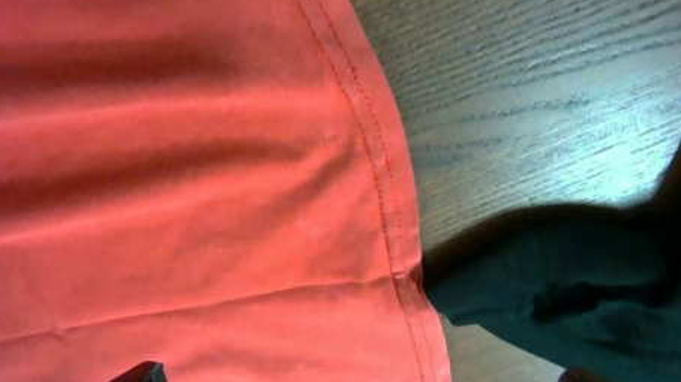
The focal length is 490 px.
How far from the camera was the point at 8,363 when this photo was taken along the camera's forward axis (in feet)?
0.758

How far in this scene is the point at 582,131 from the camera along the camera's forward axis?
180 millimetres

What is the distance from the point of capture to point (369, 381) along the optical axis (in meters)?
0.240

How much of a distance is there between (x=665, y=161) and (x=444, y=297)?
103 millimetres

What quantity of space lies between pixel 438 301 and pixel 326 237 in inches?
2.21

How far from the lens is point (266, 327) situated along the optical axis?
0.223 meters

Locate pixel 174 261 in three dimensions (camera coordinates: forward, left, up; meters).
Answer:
(0.205, 0.069, -0.030)

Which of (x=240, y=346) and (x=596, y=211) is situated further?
(x=240, y=346)

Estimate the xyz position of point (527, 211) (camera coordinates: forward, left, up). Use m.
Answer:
(0.197, -0.077, -0.009)

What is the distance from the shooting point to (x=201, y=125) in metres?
0.178

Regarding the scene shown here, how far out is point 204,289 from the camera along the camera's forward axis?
212mm

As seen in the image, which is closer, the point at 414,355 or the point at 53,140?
the point at 53,140

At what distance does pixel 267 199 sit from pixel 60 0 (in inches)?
3.68

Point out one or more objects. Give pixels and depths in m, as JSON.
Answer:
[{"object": "loose black garment", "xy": [636, 288], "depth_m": 0.189}]

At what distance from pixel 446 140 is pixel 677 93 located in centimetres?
8.6

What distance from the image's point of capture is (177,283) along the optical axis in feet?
0.690

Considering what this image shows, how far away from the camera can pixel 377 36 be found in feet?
0.539
